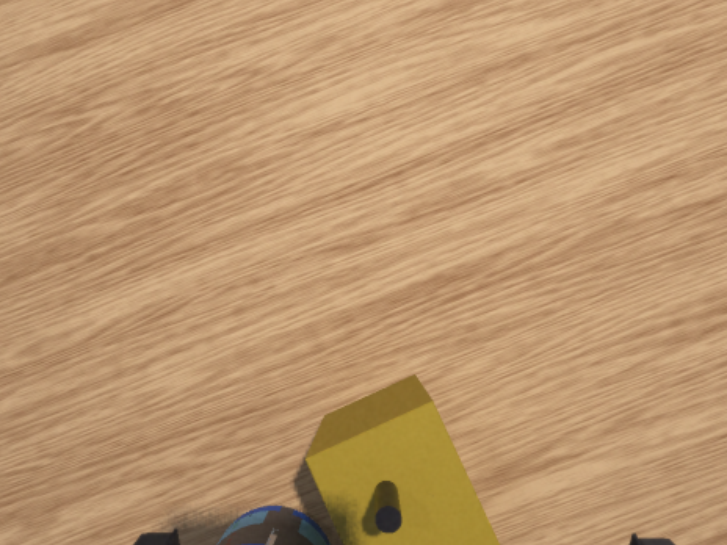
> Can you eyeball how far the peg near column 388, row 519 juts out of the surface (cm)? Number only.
2.4
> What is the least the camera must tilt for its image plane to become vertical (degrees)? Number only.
86
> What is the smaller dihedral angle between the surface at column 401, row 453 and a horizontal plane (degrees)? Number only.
0
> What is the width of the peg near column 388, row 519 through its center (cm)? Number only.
0.7
